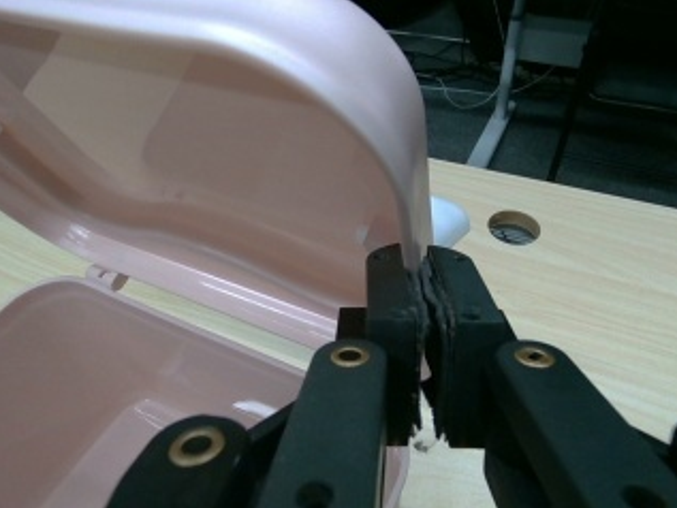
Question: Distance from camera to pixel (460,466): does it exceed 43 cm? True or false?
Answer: false

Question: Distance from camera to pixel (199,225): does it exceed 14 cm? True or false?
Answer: true

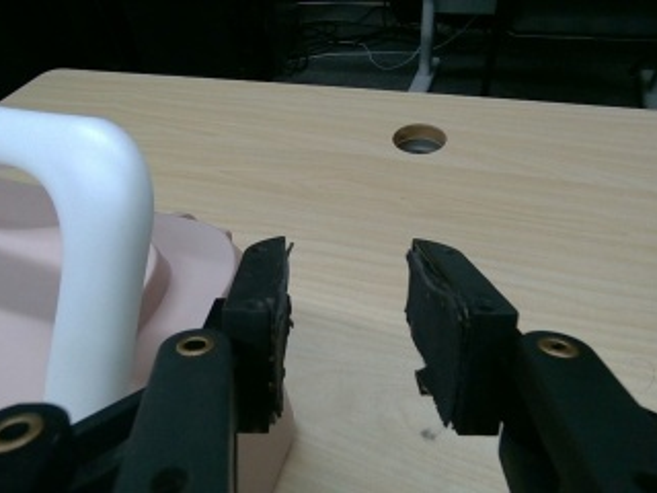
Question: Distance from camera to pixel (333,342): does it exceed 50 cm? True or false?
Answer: false

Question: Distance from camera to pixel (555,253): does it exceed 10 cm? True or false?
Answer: true

